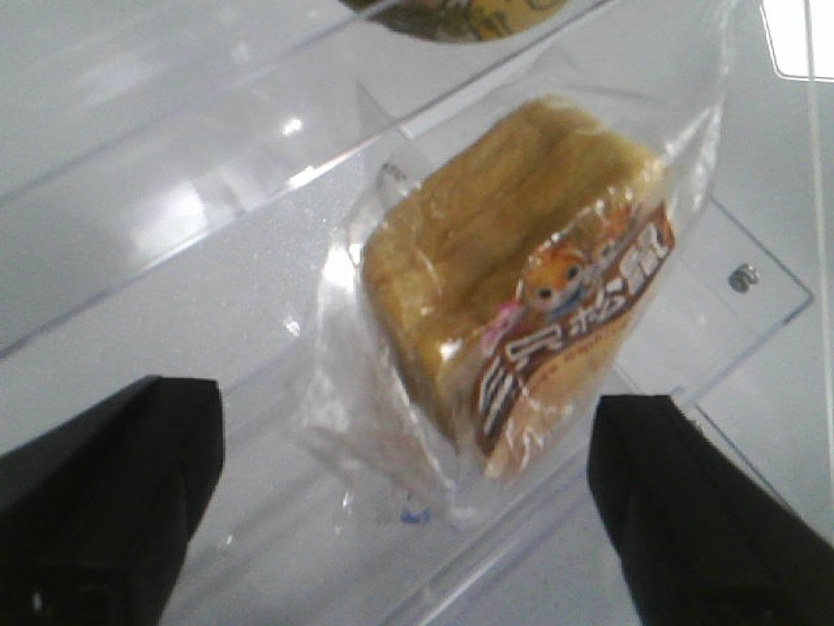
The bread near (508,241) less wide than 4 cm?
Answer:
no
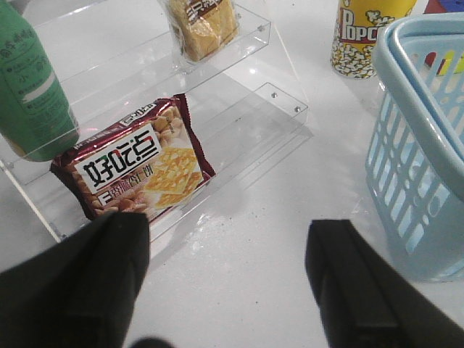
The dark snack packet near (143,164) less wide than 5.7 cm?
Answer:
no
